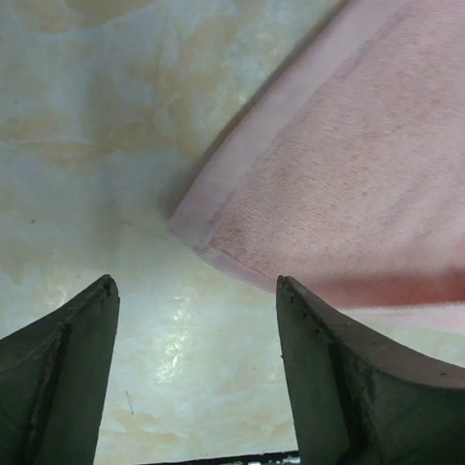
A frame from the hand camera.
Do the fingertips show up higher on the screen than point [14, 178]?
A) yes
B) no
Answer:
B) no
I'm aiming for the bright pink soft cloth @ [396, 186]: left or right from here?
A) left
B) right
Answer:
B) right
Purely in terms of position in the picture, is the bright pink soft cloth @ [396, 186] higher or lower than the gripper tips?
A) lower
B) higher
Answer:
B) higher
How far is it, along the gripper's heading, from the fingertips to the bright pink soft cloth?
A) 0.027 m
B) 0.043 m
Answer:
B) 0.043 m
